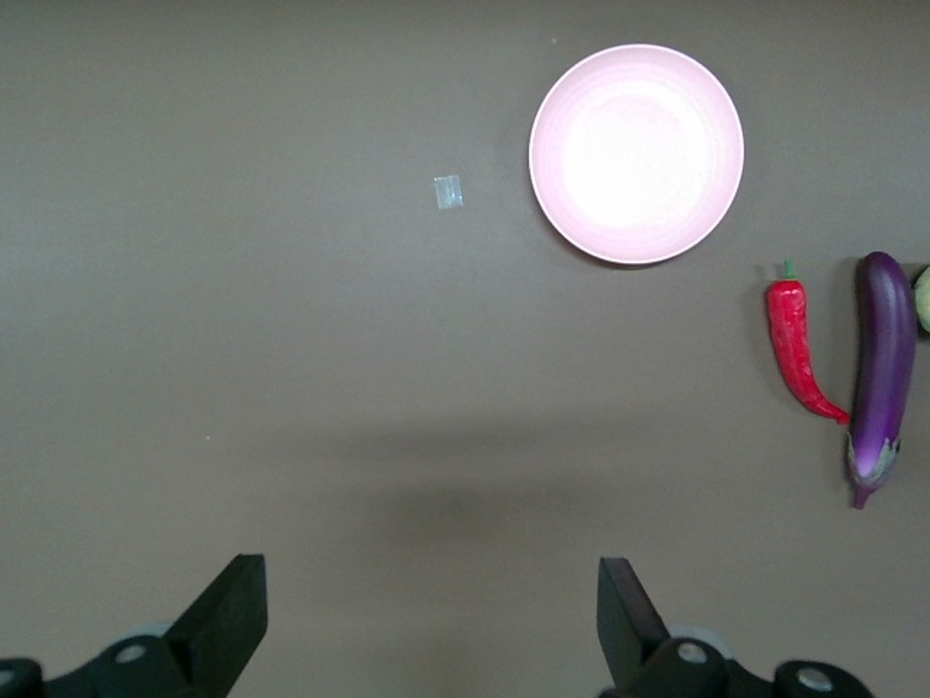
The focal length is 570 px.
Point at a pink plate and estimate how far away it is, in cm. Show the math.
Position in the image: (637, 134)
Endpoints: (636, 45), (636, 262)
Size in the image = 262 − 45 = 217 px
Actual size ≈ 19.5 cm
Depth = focal length × actual size ÷ size in the image = 570 × 19.5 ÷ 217 = 51.2 cm
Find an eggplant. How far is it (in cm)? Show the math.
Position in the image: (882, 287)
Endpoints: (878, 487), (888, 254)
Size in the image = √((888 − 878)² + (487 − 254)²) = 233 px
Actual size ≈ 22.2 cm
Depth = focal length × actual size ÷ size in the image = 570 × 22.2 ÷ 233 = 54.3 cm
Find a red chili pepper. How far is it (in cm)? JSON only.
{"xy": [786, 297], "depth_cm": 51.9}
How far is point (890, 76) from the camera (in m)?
0.526
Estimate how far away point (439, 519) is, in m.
0.576
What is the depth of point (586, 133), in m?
0.529
